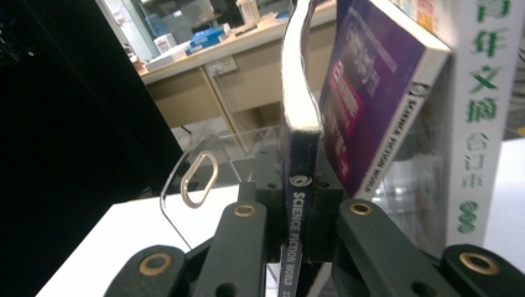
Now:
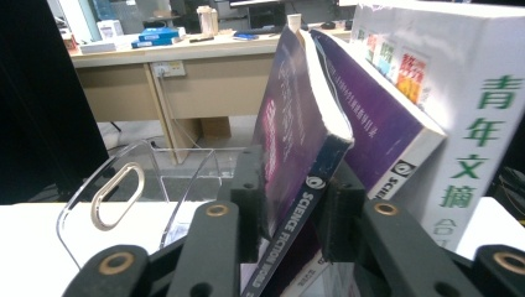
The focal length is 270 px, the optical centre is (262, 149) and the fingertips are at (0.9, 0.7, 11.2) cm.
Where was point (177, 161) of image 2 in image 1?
[244, 151]
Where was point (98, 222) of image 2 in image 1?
[188, 201]
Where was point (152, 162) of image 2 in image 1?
[222, 150]
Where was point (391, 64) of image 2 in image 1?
[411, 4]
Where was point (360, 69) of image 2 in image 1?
[383, 15]
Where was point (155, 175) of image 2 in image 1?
[225, 159]
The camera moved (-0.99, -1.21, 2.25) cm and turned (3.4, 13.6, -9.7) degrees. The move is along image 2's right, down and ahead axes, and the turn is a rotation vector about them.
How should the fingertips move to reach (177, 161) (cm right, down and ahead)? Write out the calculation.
In image 1: (244, 151)
Lens distortion: small
With the camera's turn undone = (244, 151) rotated by (-3.4, -13.6, 9.7) degrees = (176, 159)
Parallax in y = 159 - 161 = -2 px, too small to triangulate
Depth ≈ 32.5 cm
Right of the camera = (x - centre x) · depth / focal length = (177 - 262) · 32.5 / 270 = -10.2 cm
Down from the camera = (y - centre y) · depth / focal length = (161 - 149) · 32.5 / 270 = 1.4 cm
From the fingertips = (right, down, depth) - fingertips = (-10.2, 1.4, 32.5) - (0.9, 0.7, 11.2) = (-11.1, 0.7, 21.3) cm
Between the fingers? no
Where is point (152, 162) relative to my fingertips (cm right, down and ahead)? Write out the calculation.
In image 1: (222, 150)
Lens distortion: small
With the camera's turn undone = (222, 150) rotated by (-3.4, -13.6, 9.7) degrees = (152, 154)
Parallax in y = 154 - 162 = -8 px, too small to triangulate
Depth ≈ 31.0 cm
Right of the camera = (x - centre x) · depth / focal length = (152 - 262) · 31.0 / 270 = -12.6 cm
Down from the camera = (y - centre y) · depth / focal length = (162 - 149) · 31.0 / 270 = 1.5 cm
From the fingertips = (right, down, depth) - fingertips = (-12.6, 1.5, 31.0) - (0.9, 0.7, 11.2) = (-13.5, 0.8, 19.8) cm
Between the fingers? no
